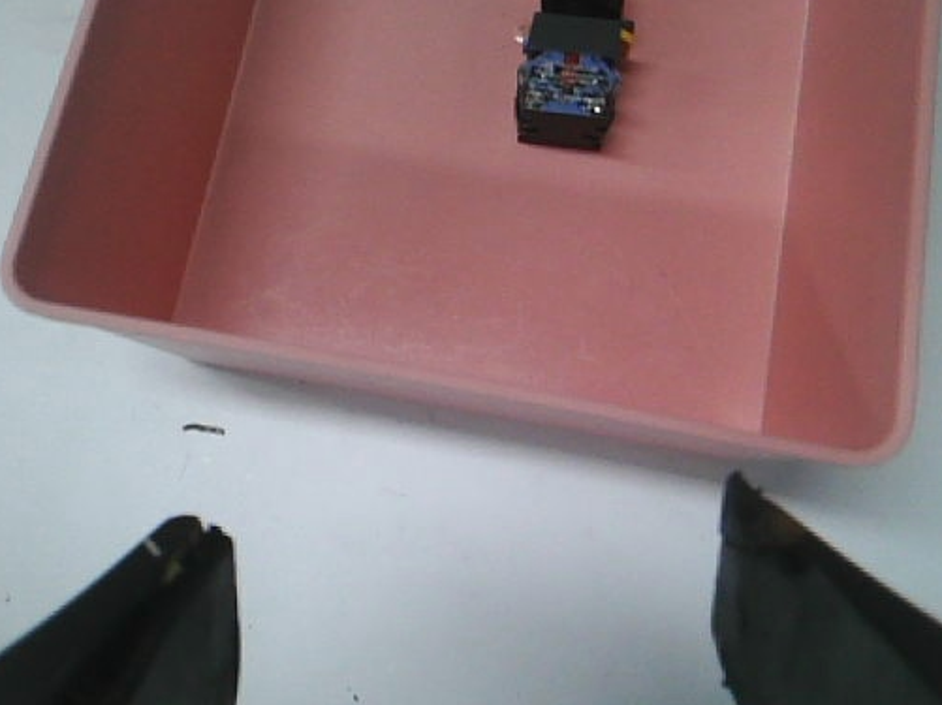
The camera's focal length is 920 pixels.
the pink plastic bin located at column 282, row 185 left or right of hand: left
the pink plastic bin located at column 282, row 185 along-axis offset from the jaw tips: 256 millimetres
